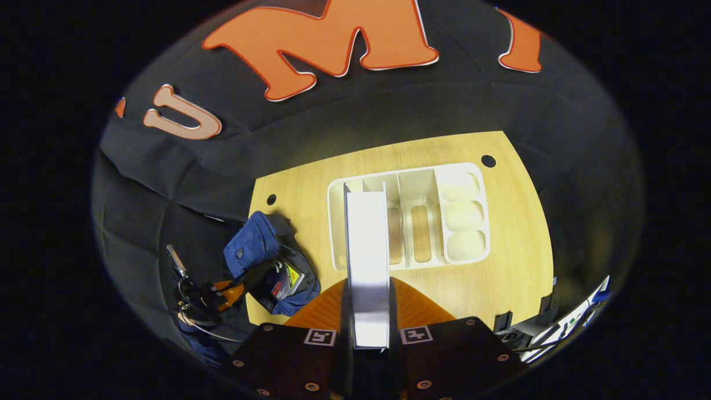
Input: the schoolbag at x=251, y=249 or the white bookshelf at x=454, y=209 nearer to camera
(a) the schoolbag
(b) the white bookshelf
Output: (b)
Input: What's the spatial distance between the white bookshelf at x=454, y=209 and the schoolbag at x=251, y=249?
(a) 111.2 cm
(b) 64.0 cm
(c) 193.2 cm
Output: (b)
Input: Depth-wise, the spot at pixel x=218, y=231 or the spot at pixel x=361, y=245: which comes first?
(a) the spot at pixel x=218, y=231
(b) the spot at pixel x=361, y=245
Output: (b)
Input: i need the depth for the spot at pixel x=330, y=89
(a) 22.1 cm
(b) 33.7 cm
Output: (b)
Input: Give the range difference of the spot at pixel x=256, y=92 relative to the spot at pixel x=354, y=263.
(a) 17.6 cm
(b) 5.2 cm
(c) 9.5 cm
(d) 2.8 cm
Output: (a)
Input: From the camera, how far is the spot at pixel x=473, y=178?
(a) 5.9 cm
(b) 19.2 cm
(c) 34.7 cm
(d) 10.7 cm
Output: (c)
